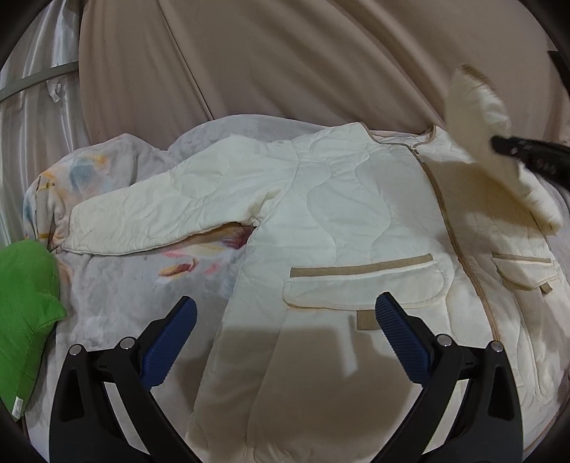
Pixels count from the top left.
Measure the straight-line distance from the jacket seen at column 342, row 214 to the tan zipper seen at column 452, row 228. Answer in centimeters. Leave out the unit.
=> 15.8
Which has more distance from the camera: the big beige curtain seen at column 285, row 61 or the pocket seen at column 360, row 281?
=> big beige curtain
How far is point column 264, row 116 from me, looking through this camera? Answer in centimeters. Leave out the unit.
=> 42.9
